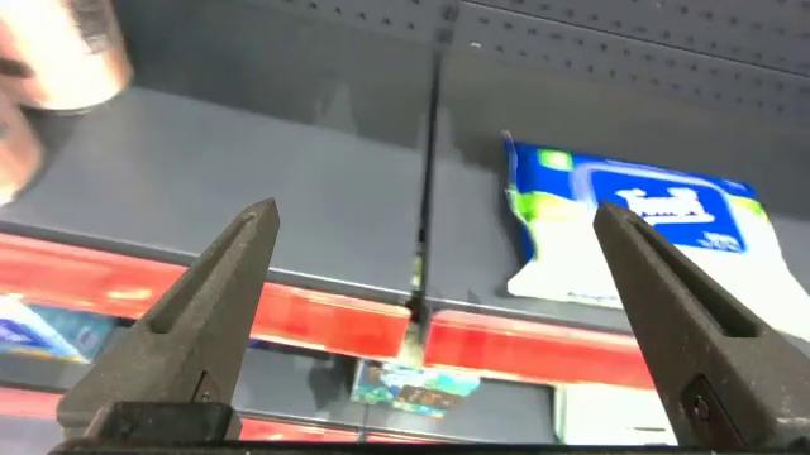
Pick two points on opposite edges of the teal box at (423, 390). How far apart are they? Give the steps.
Actual size ≈ 13.5 cm
Endpoints: (356, 377), (464, 398)
Size in pixels = √((464 - 356)² + (398 - 377)²) = 110 px
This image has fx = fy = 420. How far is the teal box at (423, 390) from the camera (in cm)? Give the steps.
Depth = focal length · actual size / size in pixels = 420 · 13.5 / 110 = 51.5 cm
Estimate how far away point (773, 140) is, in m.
0.45
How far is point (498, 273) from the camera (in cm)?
27.8
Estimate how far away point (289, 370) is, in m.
0.61
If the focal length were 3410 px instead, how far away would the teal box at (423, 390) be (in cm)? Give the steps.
Depth = focal length · actual size / size in pixels = 3410 · 13.5 / 110 = 418.5 cm
